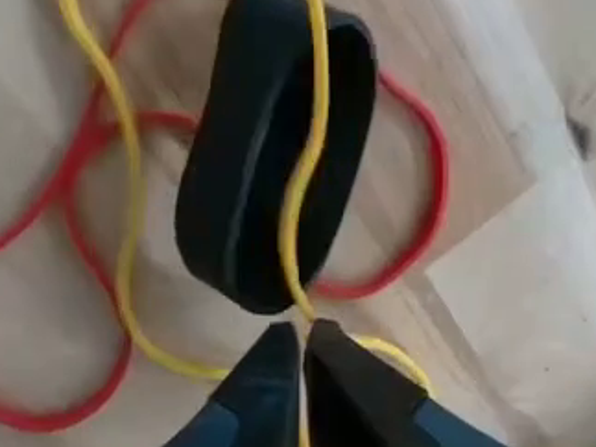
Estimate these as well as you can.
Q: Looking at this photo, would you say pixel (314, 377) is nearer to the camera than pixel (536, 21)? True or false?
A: true
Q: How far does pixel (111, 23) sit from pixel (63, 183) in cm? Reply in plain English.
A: Around 2.9 centimetres, point to point.
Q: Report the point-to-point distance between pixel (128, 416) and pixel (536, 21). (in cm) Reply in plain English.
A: It's about 11.7 centimetres.
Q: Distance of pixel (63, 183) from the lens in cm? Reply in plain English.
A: 10.4 centimetres.
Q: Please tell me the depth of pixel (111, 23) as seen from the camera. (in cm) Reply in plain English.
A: The depth is 10.0 centimetres.
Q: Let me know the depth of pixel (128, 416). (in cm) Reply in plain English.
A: Its depth is about 12.0 centimetres.
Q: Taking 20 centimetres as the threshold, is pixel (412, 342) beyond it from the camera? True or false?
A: false
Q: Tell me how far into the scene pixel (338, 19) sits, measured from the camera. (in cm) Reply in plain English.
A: Maybe 9.1 centimetres.
